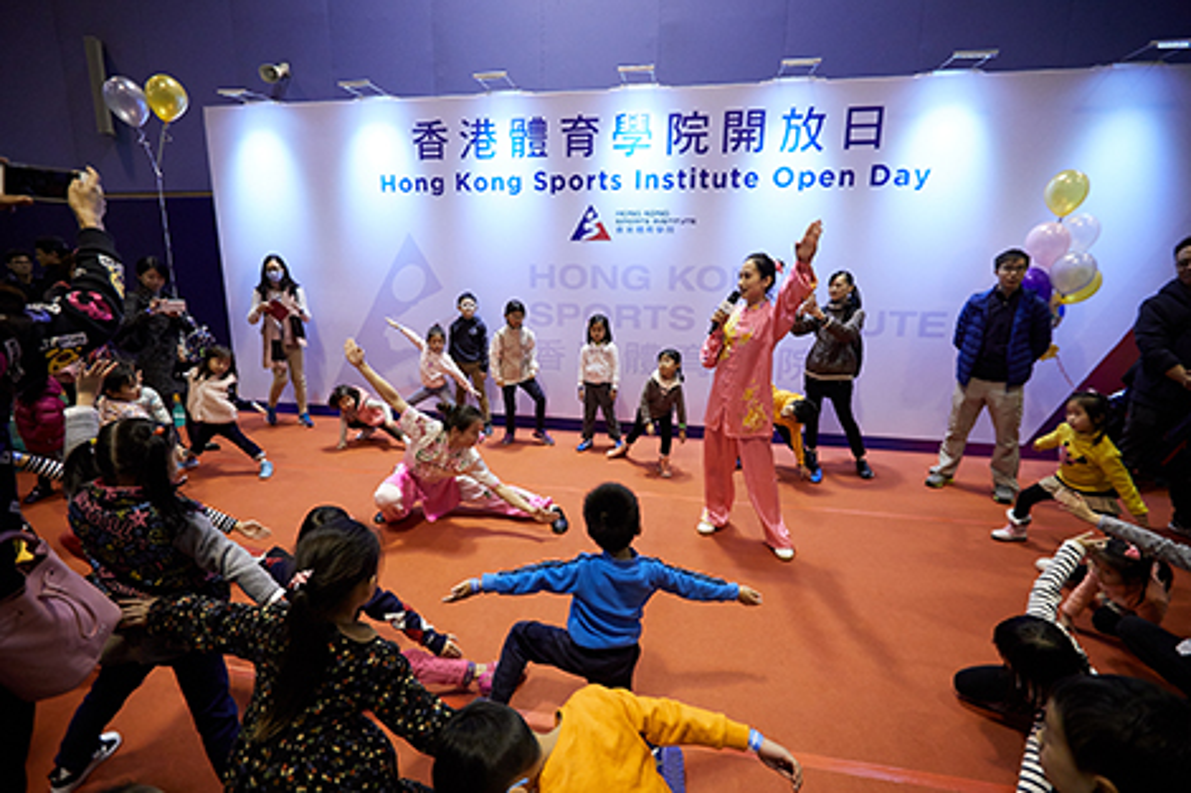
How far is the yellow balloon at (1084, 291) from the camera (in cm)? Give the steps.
Edges: (1062, 303), (1102, 274)
True size ≈ 35.6 cm
Size in the image = √((1102 - 1062)² + (303 - 274)²) = 49 px
Focal length ≈ 530 px
Distance from the camera = focal length · true size / size in the image = 530 · 35.6 / 49 = 385.1 cm
